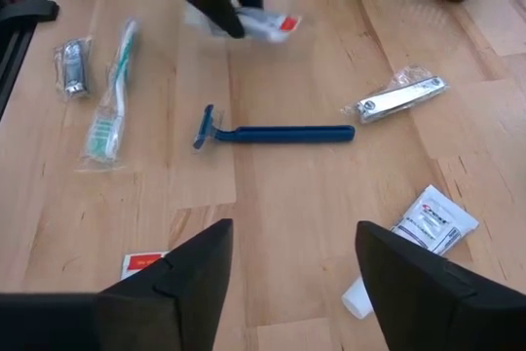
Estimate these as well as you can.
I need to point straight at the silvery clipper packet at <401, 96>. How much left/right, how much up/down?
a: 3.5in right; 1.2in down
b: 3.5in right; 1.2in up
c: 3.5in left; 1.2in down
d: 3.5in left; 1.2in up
b

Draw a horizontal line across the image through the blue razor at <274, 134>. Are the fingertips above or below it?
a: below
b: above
a

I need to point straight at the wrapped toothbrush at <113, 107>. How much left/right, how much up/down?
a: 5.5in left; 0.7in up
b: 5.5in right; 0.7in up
a

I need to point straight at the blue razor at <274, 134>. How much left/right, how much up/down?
0.3in left; 0.2in up

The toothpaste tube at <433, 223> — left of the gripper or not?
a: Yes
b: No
b

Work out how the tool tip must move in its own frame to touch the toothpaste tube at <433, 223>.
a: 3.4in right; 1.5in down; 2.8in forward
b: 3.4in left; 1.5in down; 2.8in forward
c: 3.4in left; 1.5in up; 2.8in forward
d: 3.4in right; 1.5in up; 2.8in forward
a

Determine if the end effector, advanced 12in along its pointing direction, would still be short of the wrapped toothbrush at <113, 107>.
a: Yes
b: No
b

